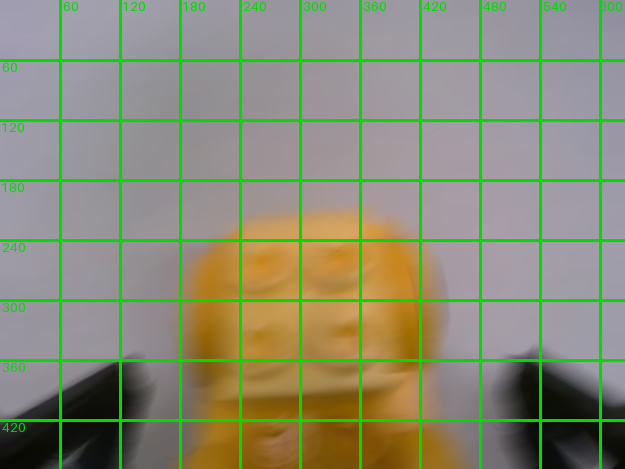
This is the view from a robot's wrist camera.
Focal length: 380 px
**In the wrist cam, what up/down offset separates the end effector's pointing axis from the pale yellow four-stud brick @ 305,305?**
Up by 26 mm.

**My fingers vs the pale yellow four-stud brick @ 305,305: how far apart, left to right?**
Left by 4 mm.

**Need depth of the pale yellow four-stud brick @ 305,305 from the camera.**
~77 mm.

